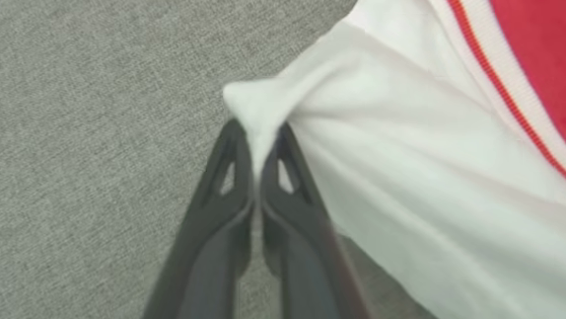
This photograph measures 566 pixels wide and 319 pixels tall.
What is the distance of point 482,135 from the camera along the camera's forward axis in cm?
12.9

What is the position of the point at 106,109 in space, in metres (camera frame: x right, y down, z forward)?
(-0.066, -0.019, 0.172)

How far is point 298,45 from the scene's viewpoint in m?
0.165

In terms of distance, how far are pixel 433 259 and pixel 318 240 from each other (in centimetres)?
5.1

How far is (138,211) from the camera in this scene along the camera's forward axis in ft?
0.544

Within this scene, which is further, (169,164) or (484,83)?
(169,164)

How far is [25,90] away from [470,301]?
16.7 cm

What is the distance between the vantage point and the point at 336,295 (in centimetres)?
7.0

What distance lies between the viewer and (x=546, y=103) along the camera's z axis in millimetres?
144

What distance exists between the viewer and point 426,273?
118 mm

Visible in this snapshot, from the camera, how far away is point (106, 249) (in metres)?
0.166

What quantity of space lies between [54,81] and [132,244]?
0.071 meters

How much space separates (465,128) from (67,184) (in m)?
0.133

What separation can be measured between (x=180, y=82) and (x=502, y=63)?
104 mm

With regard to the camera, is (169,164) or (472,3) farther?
(169,164)

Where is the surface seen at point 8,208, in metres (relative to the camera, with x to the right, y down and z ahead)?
(-0.102, 0.019, 0.173)

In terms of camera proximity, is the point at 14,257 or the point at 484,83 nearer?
the point at 484,83

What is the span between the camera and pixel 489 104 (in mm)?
144

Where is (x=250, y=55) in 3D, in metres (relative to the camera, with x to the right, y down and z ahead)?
(-0.011, -0.037, 0.167)

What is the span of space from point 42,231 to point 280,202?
124mm

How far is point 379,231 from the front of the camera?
119 mm
